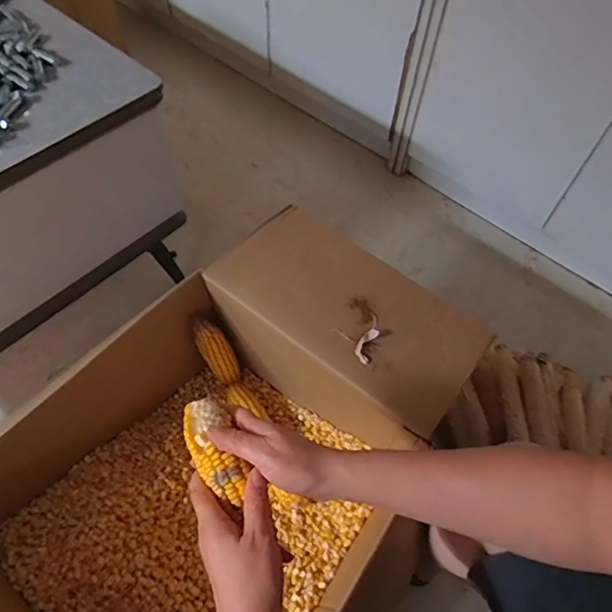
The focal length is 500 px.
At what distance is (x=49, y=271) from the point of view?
92.4 cm

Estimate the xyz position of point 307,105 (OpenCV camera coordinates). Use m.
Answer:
(0.005, -0.558, 1.388)

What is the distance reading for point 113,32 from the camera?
57.67 inches

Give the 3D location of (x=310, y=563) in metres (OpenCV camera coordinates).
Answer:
(0.007, 0.364, 0.707)

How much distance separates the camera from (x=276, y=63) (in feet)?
4.40

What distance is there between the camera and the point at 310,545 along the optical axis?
73.3 centimetres

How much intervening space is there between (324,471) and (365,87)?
1042mm

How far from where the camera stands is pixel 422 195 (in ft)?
4.22

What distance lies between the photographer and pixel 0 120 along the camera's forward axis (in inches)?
24.31

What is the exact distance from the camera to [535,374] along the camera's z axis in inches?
33.42

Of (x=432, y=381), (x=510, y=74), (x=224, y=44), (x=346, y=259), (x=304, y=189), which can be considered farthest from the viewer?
(x=224, y=44)

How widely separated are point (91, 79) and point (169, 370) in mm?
568

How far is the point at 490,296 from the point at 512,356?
0.845 feet

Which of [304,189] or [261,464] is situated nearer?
[261,464]

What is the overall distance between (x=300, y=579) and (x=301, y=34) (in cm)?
117.4

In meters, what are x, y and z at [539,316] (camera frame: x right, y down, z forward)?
(0.523, 0.024, 1.121)

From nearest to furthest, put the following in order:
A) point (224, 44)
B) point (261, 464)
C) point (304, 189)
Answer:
1. point (261, 464)
2. point (304, 189)
3. point (224, 44)

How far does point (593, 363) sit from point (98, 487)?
97.4cm

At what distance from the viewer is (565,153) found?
99.0cm

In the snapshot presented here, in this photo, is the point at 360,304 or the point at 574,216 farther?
the point at 574,216

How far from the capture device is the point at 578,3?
84.9 centimetres

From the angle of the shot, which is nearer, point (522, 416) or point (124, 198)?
point (522, 416)

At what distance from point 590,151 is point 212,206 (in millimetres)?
823
